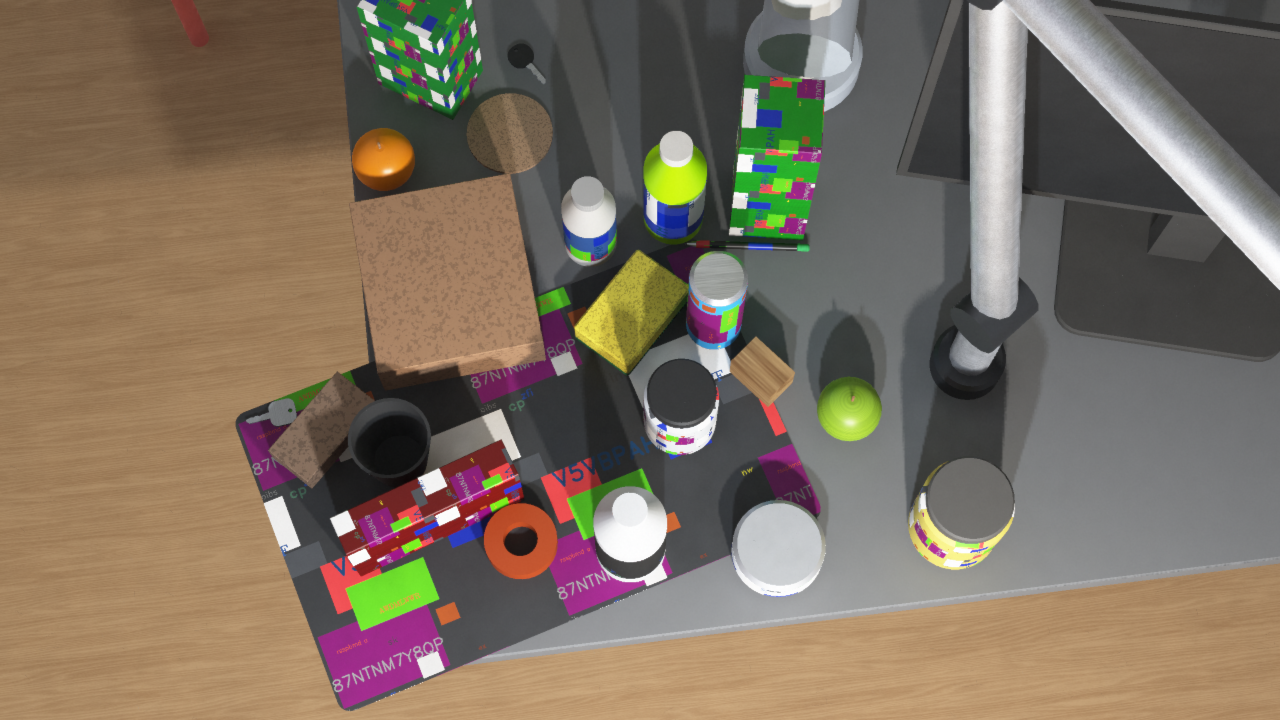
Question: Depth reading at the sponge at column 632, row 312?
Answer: Approx. 186 cm

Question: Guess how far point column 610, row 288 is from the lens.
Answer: Approx. 187 cm

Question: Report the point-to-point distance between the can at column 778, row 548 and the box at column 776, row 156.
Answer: Approx. 36 cm

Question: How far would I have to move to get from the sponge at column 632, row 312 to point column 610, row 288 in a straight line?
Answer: Approx. 3 cm

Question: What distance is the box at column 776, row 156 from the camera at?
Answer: Approx. 173 cm

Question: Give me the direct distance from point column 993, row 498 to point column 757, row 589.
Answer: Approx. 23 cm

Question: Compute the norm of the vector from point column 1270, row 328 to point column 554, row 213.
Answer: Approx. 70 cm

